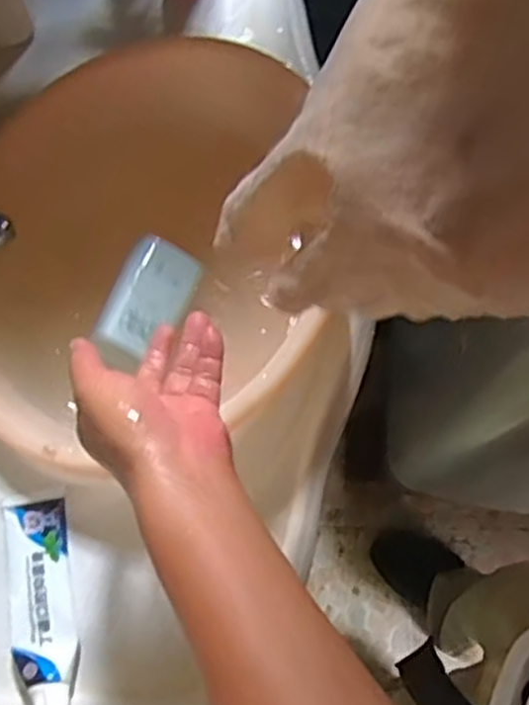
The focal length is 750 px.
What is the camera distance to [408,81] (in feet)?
1.14

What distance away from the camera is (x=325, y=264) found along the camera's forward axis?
36.7 cm

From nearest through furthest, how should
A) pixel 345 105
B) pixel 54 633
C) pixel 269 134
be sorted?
pixel 345 105, pixel 54 633, pixel 269 134

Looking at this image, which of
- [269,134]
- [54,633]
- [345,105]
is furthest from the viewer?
[269,134]

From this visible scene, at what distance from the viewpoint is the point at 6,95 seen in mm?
748

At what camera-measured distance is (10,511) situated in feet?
2.00

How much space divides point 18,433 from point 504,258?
39.5 cm

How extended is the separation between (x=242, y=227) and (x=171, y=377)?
0.11 metres

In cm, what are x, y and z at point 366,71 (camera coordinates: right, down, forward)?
(4.5, -12.6, 34.8)

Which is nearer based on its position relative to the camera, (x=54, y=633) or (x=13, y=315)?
(x=54, y=633)

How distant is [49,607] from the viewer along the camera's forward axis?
57.4cm

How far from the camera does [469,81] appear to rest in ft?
1.14

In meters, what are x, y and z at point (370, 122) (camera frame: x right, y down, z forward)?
(0.047, -0.104, 0.348)

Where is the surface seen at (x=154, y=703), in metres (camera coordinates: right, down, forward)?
(-0.084, 0.271, 0.565)

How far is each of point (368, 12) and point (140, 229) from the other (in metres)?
0.35

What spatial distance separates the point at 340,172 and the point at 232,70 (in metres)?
0.33

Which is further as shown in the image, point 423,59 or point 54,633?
point 54,633

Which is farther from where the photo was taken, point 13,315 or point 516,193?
point 13,315

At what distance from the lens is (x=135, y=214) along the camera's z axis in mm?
664

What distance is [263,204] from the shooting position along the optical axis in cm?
39.4

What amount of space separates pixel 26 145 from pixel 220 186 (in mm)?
167

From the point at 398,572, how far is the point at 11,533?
884 mm

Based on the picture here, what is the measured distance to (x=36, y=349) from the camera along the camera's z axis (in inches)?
25.80
